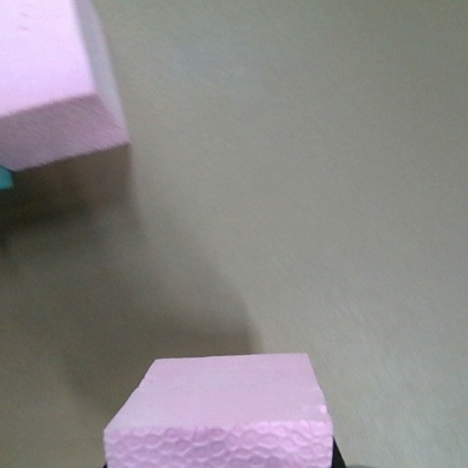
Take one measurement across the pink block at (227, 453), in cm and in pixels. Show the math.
True size ≈ 5.5 cm
Edge pixels: (106, 453), (331, 453)
Size in pixels = 331 − 106 = 225 px
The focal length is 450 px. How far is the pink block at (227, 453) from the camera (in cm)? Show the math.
Distance = focal length × true size ÷ size in pixels = 450 × 5.5 ÷ 225 = 11.0 cm
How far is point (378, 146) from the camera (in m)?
0.23
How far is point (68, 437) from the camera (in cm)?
21.4
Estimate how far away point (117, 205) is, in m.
0.22
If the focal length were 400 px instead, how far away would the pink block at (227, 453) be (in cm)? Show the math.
Distance = focal length × true size ÷ size in pixels = 400 × 5.5 ÷ 225 = 9.8 cm
